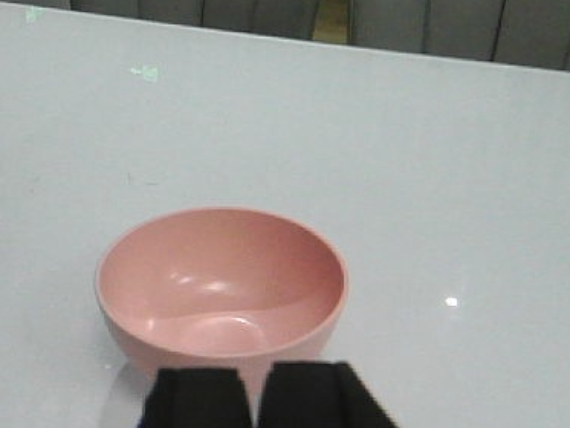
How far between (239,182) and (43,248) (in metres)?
0.169

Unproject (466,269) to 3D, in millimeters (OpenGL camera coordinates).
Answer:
(123, -38, -520)

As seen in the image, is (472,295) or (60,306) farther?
(472,295)

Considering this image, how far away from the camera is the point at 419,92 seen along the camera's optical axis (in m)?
0.794

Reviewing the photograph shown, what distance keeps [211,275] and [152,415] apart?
360 millimetres

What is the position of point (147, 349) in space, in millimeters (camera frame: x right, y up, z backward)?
(-67, -66, -362)

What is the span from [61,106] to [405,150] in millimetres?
329

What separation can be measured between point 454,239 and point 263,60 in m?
0.389

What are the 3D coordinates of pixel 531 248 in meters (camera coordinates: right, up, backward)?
(0.174, -0.024, -0.548)

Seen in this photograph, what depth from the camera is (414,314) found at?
47.4 centimetres

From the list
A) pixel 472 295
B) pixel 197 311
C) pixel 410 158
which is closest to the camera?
pixel 197 311

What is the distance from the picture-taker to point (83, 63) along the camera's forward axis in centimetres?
82.0

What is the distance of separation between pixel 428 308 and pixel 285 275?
0.095 metres

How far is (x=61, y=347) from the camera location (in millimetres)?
426

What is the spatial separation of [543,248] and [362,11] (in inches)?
29.68

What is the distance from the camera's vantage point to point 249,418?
0.345 ft

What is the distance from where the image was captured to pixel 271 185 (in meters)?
0.605

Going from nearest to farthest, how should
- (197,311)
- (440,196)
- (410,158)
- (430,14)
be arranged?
1. (197,311)
2. (440,196)
3. (410,158)
4. (430,14)

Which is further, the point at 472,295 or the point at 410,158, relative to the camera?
the point at 410,158

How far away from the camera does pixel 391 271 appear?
0.512m

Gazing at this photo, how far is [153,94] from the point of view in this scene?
2.484ft

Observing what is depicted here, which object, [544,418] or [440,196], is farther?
[440,196]

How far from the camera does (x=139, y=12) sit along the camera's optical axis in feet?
4.619
